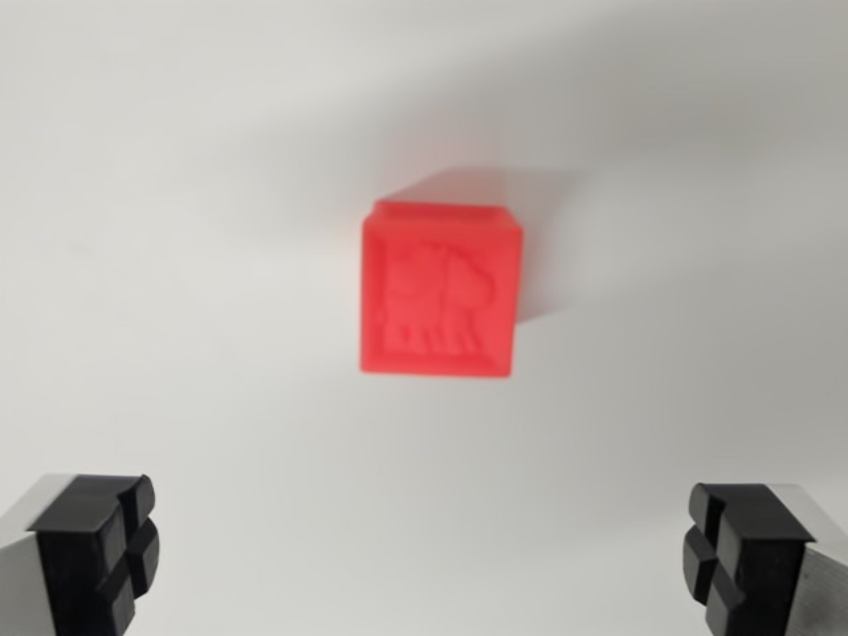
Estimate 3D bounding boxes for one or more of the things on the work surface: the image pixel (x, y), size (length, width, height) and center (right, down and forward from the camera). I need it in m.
- red cube block: [441, 281], [0.055, 0.053, 0.054], [0.006, -0.014, 0.255] m

